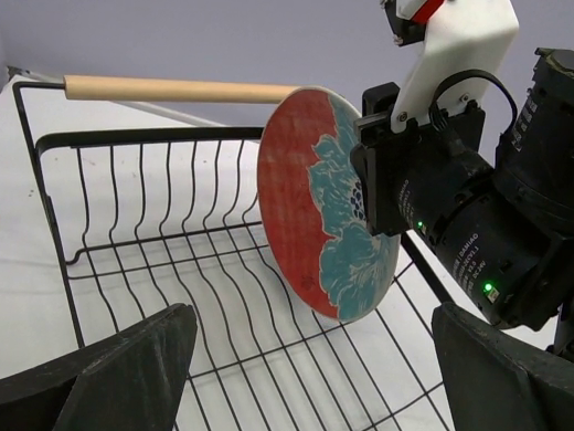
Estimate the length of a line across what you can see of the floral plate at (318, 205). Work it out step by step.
Real span ≈ 20.7 cm
Edges: (287, 98), (359, 318)
Span in pixels = √((359 − 287)² + (318 − 98)²) = 231 px
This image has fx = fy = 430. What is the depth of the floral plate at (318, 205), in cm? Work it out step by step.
Distance = focal length × real span / span in pixels = 430 × 20.7 / 231 = 38.5 cm
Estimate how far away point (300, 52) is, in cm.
60.1
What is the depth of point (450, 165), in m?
0.23
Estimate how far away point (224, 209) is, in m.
0.57
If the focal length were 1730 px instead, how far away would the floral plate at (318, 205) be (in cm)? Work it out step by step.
Distance = focal length × real span / span in pixels = 1730 × 20.7 / 231 = 155.0 cm
